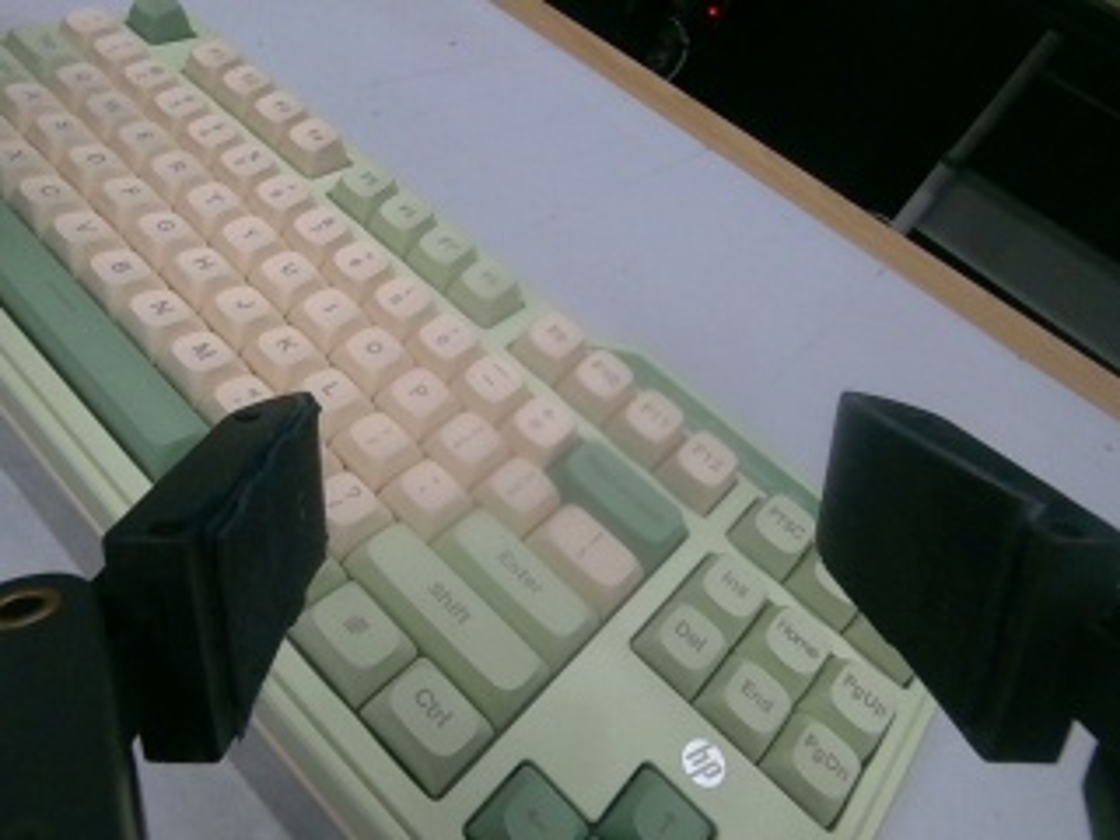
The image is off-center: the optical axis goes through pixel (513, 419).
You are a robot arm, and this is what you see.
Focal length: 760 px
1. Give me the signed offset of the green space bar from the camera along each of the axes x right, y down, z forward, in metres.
[-0.085, 0.001, 0.180]
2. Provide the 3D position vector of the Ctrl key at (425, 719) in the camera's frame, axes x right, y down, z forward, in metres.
[-0.018, 0.060, 0.152]
